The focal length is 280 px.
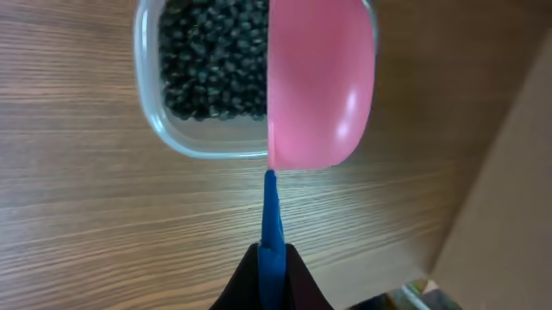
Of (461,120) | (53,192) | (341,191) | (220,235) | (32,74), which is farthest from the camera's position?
(461,120)

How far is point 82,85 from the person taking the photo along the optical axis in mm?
201

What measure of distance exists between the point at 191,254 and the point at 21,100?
20.9 cm

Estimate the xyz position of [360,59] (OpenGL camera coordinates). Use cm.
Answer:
(3.1, 3.3, -9.8)

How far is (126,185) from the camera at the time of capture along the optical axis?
0.810 feet

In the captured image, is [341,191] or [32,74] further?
[341,191]

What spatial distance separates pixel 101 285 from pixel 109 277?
1.2 cm

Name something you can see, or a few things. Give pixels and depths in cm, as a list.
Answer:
- pink scoop [319,86]: 10.0 cm

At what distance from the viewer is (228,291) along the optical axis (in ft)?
0.204

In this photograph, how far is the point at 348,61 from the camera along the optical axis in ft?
0.321

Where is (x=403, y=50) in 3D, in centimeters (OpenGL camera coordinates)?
(14.7, 11.7, -31.3)

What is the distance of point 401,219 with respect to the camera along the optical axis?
468 mm

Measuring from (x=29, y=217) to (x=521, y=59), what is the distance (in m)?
0.634

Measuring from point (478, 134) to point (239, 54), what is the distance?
1.459 ft

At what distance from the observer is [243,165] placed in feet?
0.951

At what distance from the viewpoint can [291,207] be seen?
13.56 inches

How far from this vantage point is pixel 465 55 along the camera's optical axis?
36.0 centimetres
